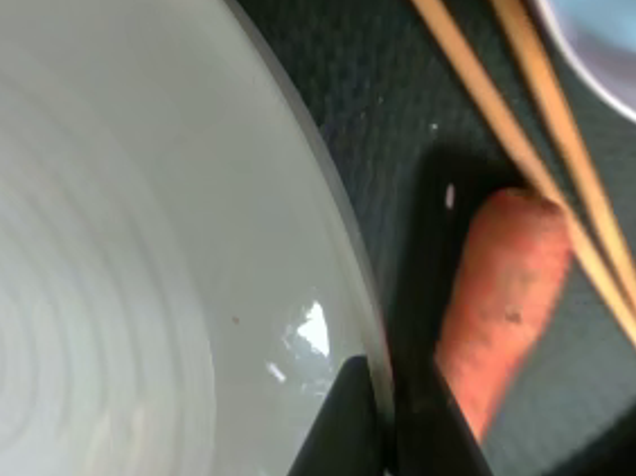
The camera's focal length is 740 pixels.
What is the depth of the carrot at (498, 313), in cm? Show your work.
True size ≈ 2.8 cm
Opposite edges: (451, 298), (543, 328)
Apparent size = sqrt((543 - 451)^2 + (328 - 298)^2) = 97 px
Distance from the camera = focal length * true size / apparent size = 740 * 2.8 / 97 = 21.4 cm
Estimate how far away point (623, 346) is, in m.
0.252
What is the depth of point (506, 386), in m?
0.249
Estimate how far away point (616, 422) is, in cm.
25.7
